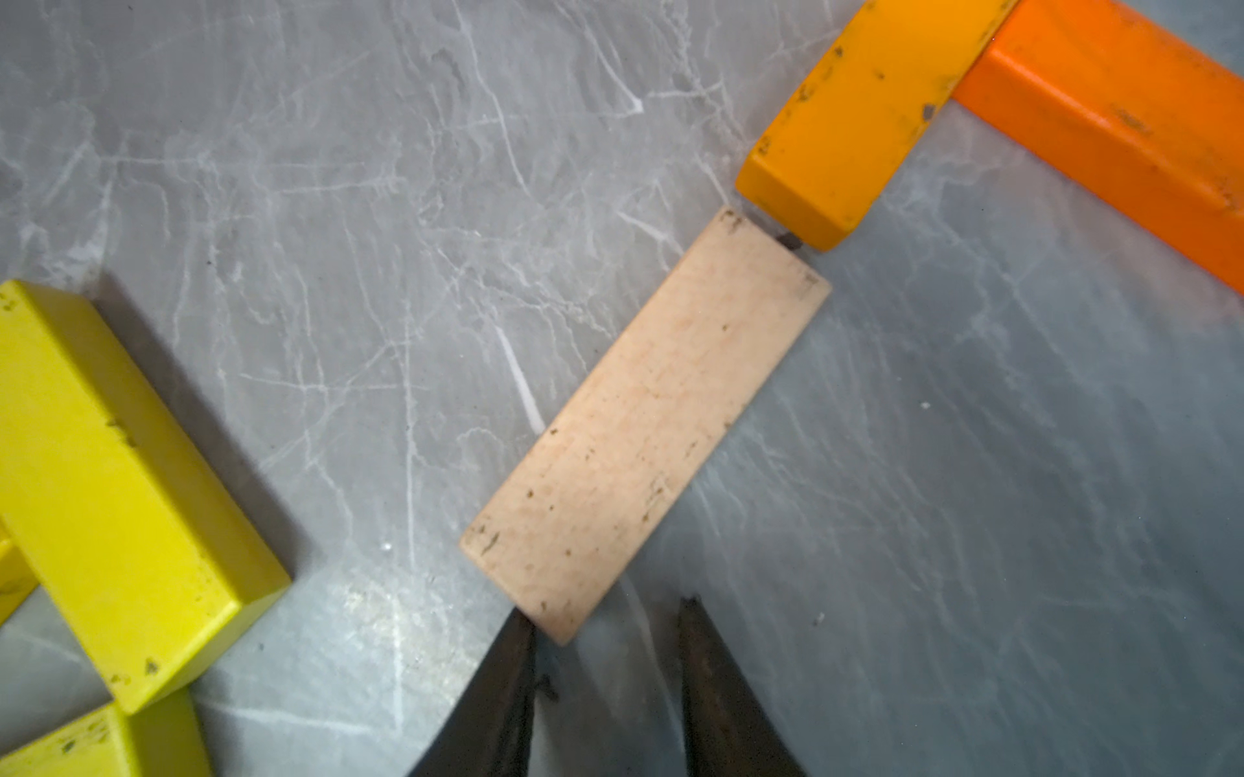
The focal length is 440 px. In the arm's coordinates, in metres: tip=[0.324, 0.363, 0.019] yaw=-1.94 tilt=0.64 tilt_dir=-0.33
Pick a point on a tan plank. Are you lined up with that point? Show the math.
Tan plank: pixel (646, 430)
Spot straight below the gripper: (612, 619)
Gap right in the image: about 0.007 m
Gap up in the image: about 0.040 m
Image right, in the arm's axes = (cos(yaw), sin(yaw)) = (cos(-1.94), sin(-1.94)) = (-0.361, -0.933)
Image up, in the arm's axes = (-sin(yaw), cos(yaw)) = (0.933, -0.361)
Move = gap right * image right + gap up * image up = 0.007 * (-0.361, -0.933) + 0.040 * (0.933, -0.361) = (0.035, -0.021) m
Goal = tip + move = (0.324, 0.363) + (0.035, -0.021) = (0.359, 0.342) m
Distance to move = sqrt(0.035^2 + (-0.021)^2) = 0.041 m
Lined up (within 0.02 m)? 0.041 >= 0.02, so no
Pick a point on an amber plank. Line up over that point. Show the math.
Amber plank: pixel (868, 114)
Spot straight below the gripper: (612, 619)
Gap right in the image: about 0.060 m
Gap up in the image: about 0.109 m
Image right, in the arm's axes = (cos(yaw), sin(yaw)) = (cos(-1.94), sin(-1.94)) = (-0.361, -0.933)
Image up, in the arm's axes = (-sin(yaw), cos(yaw)) = (0.933, -0.361)
Move = gap right * image right + gap up * image up = 0.060 * (-0.361, -0.933) + 0.109 * (0.933, -0.361) = (0.080, -0.095) m
Goal = tip + move = (0.324, 0.363) + (0.080, -0.095) = (0.404, 0.268) m
Distance to move = sqrt(0.080^2 + (-0.095)^2) = 0.124 m
Already lined up (within 0.02 m)? 0.124 >= 0.02, so no
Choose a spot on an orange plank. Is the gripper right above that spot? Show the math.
Orange plank: pixel (1110, 127)
Spot straight below the gripper: (612, 619)
Gap right in the image: about 0.115 m
Gap up in the image: about 0.105 m
Image right, in the arm's axes = (cos(yaw), sin(yaw)) = (cos(-1.94), sin(-1.94)) = (-0.361, -0.933)
Image up, in the arm's axes = (-sin(yaw), cos(yaw)) = (0.933, -0.361)
Move = gap right * image right + gap up * image up = 0.115 * (-0.361, -0.933) + 0.105 * (0.933, -0.361) = (0.056, -0.145) m
Goal = tip + move = (0.324, 0.363) + (0.056, -0.145) = (0.380, 0.218) m
Distance to move = sqrt(0.056^2 + (-0.145)^2) = 0.155 m
Lined up (within 0.02 m)? 0.155 >= 0.02, so no
